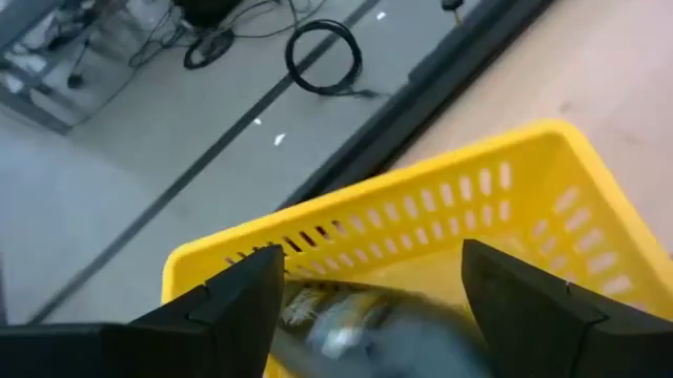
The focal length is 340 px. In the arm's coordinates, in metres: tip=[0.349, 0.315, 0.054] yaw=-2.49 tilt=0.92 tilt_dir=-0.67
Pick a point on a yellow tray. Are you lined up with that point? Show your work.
Yellow tray: pixel (519, 192)
Spot straight below the gripper: (397, 290)
Offset right in the picture ≈ 0.053 m
Offset up in the picture ≈ 0.025 m
Picture right, in the arm's axes = (cos(yaw), sin(yaw)) = (cos(-2.49), sin(-2.49)) = (-0.795, -0.606)
Picture up, in the arm's axes = (-sin(yaw), cos(yaw)) = (0.606, -0.795)
Move = offset right × picture right + offset up × picture up = 0.053 × (-0.795, -0.606) + 0.025 × (0.606, -0.795) = (-0.027, -0.052) m
New position = tip + move = (0.349, 0.315) + (-0.027, -0.052) = (0.322, 0.263) m
Length of the move = √((-0.027)² + (-0.052)²) = 0.059 m
Lined up (within 0.02 m)? 0.059 ≥ 0.02, so no
